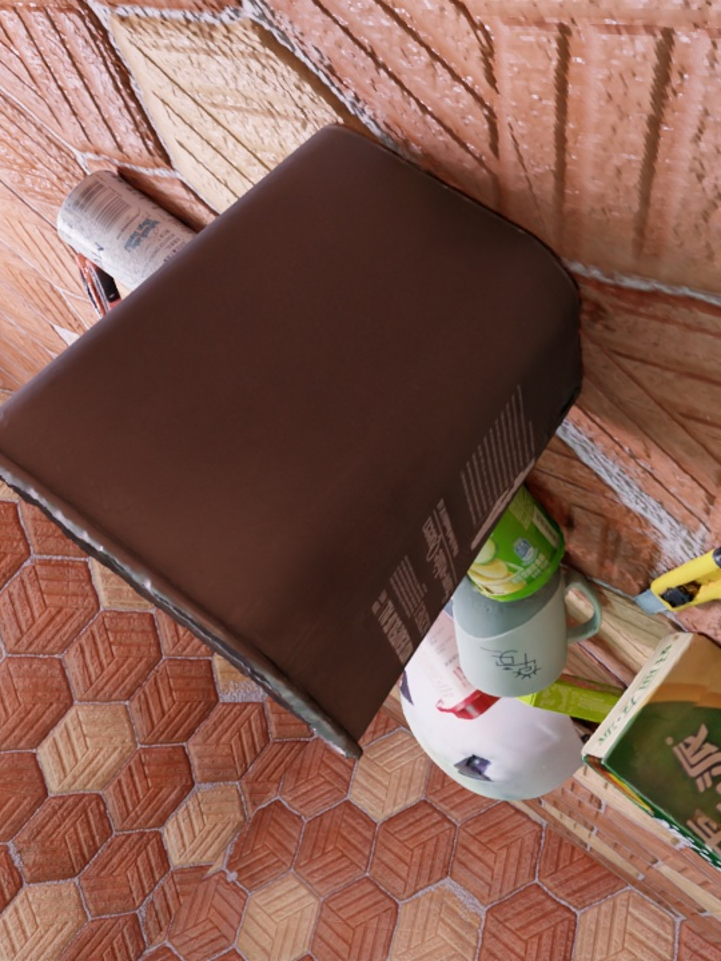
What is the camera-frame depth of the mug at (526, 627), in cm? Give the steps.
Edges: (453, 622), (602, 622)
Real size parallel to the image plane ~ 11.1 cm
Size in the image = 602 - 453 = 149 px
Focal length ~ 1230 px
Distance from the camera = focal length * real size / size in the image = 1230 * 11.1 / 149 = 91.6 cm
